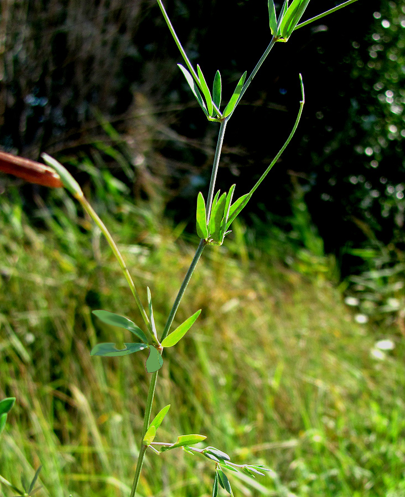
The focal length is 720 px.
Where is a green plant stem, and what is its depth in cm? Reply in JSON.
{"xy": [120, 261], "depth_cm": 20.8}
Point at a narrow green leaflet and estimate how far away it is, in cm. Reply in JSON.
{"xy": [115, 351], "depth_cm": 21.2}
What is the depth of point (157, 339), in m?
0.224
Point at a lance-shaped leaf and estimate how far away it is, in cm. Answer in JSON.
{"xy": [227, 212], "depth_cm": 22.3}
